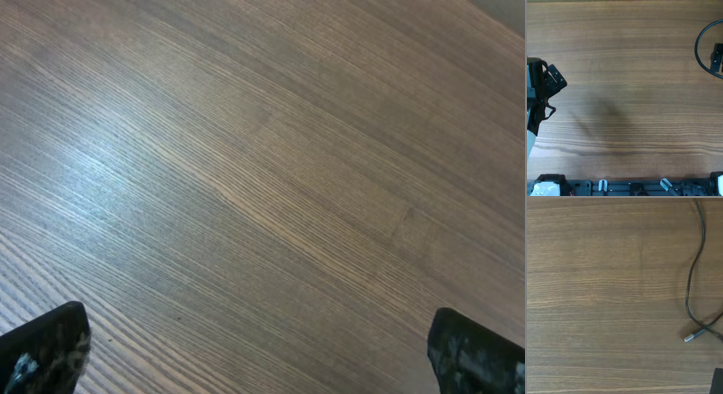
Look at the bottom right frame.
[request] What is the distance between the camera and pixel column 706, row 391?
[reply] 0.393 m
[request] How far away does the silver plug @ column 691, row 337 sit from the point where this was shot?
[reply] 0.396 m
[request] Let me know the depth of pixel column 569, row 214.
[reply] 0.401 m
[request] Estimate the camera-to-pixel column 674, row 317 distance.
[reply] 0.398 m
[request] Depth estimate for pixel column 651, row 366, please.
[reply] 0.390 m
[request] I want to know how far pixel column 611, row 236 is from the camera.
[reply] 0.403 m
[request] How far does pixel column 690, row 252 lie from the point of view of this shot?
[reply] 0.409 m
